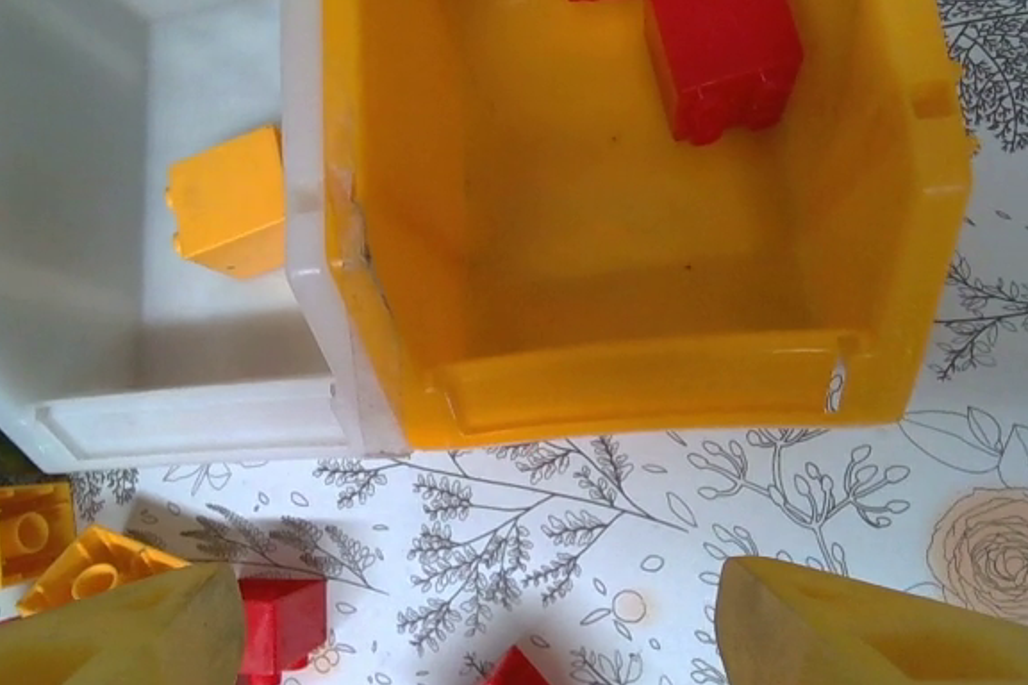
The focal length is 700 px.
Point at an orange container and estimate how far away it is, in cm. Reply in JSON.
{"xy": [643, 373], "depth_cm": 16.4}
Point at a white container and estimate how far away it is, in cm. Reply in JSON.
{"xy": [197, 409], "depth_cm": 19.2}
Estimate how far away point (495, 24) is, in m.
0.227
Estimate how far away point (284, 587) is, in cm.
20.9
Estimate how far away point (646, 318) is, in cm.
20.2
